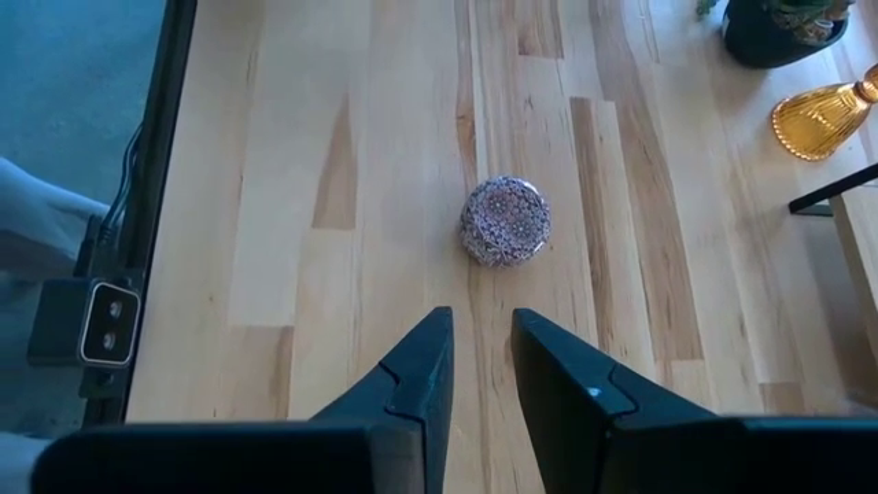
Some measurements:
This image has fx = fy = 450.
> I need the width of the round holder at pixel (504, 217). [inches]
2.4 inches.
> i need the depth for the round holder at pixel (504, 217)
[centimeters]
30.8 centimeters.
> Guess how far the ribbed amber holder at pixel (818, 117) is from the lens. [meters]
0.407 meters.
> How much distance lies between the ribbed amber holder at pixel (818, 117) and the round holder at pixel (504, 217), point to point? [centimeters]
33.4 centimeters.
